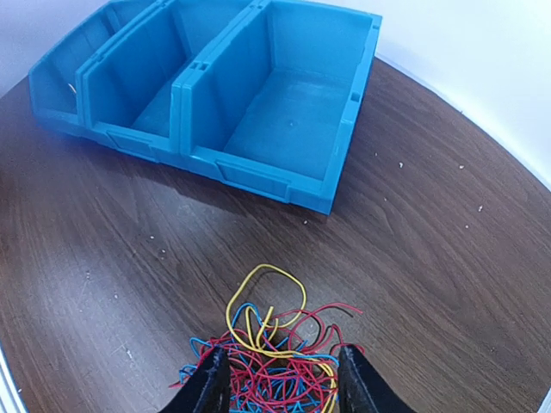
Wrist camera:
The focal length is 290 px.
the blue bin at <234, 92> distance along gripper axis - 27 centimetres
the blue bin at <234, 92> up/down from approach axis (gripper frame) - 8 centimetres up
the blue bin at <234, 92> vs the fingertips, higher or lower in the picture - higher
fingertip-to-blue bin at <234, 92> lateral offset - 5 centimetres left
